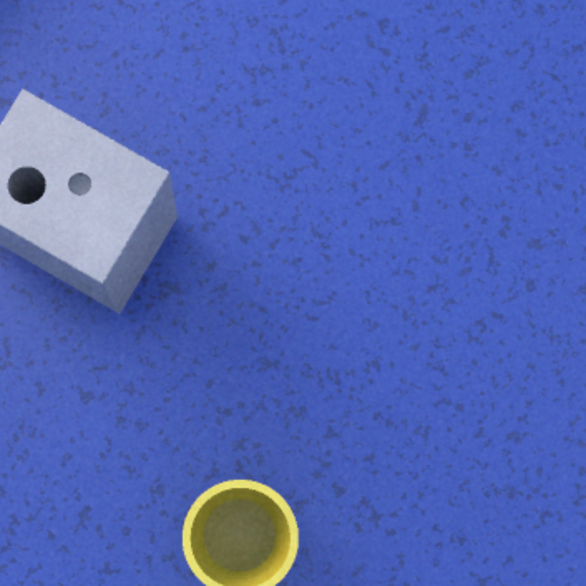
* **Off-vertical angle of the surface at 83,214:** 90°
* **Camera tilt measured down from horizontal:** 79°
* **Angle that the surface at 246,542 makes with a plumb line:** 90°
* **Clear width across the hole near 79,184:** 1 cm
